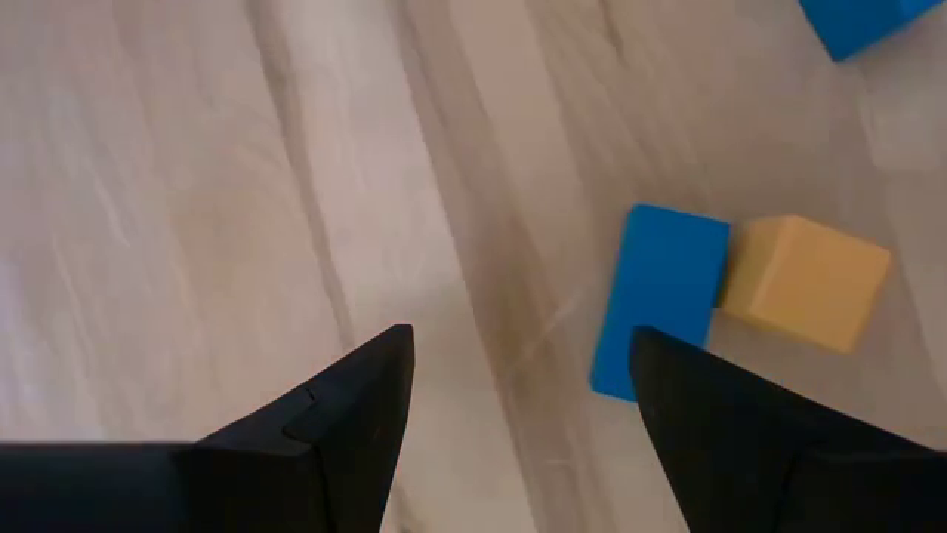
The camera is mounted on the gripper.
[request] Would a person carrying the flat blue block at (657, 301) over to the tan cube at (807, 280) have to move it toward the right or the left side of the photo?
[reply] right
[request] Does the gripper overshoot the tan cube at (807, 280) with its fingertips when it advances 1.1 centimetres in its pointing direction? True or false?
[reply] false
